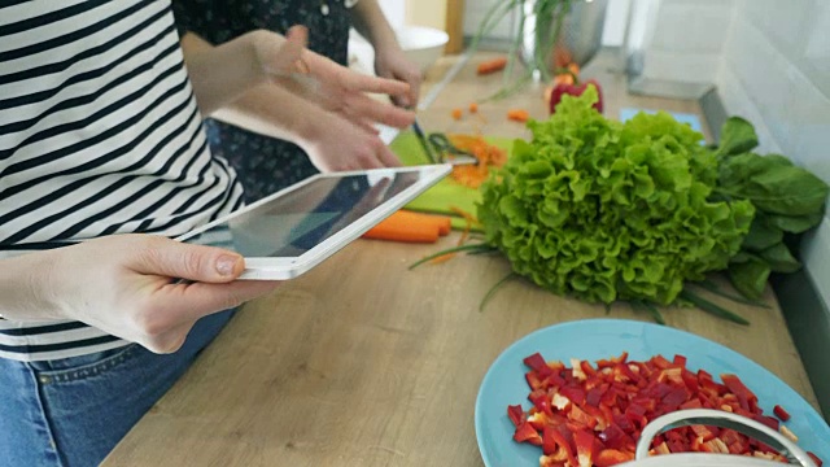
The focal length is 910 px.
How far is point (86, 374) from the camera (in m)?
0.77
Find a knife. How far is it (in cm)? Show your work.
Pixel: (441, 148)
Edge pixels: (413, 129), (476, 164)
Apparent size = sqrt((476 - 413)^2 + (164 - 129)^2) = 72 px
Actual size ≈ 9.3 cm
Depth = focal length * actual size / apparent size = 910 * 9.3 / 72 = 117.5 cm
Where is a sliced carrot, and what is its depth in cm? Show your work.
Pixel: (410, 227)
Edge pixels: (363, 234), (450, 225)
Apparent size = sqrt((450 - 363)^2 + (234 - 225)^2) = 87 px
Actual size ≈ 9.4 cm
Depth = focal length * actual size / apparent size = 910 * 9.4 / 87 = 98.3 cm
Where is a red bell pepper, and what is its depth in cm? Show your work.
Pixel: (573, 92)
Edge pixels: (550, 96), (601, 91)
Apparent size = sqrt((601 - 550)^2 + (96 - 91)^2) = 51 px
Actual size ≈ 6.7 cm
Depth = focal length * actual size / apparent size = 910 * 6.7 / 51 = 119.5 cm
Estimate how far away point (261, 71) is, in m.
0.91
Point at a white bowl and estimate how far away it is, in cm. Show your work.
Pixel: (422, 44)
Edge pixels: (396, 33), (442, 53)
Apparent size = sqrt((442 - 396)^2 + (53 - 33)^2) = 50 px
Actual size ≈ 8.0 cm
Depth = focal length * actual size / apparent size = 910 * 8.0 / 50 = 145.6 cm
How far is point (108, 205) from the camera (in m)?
0.77
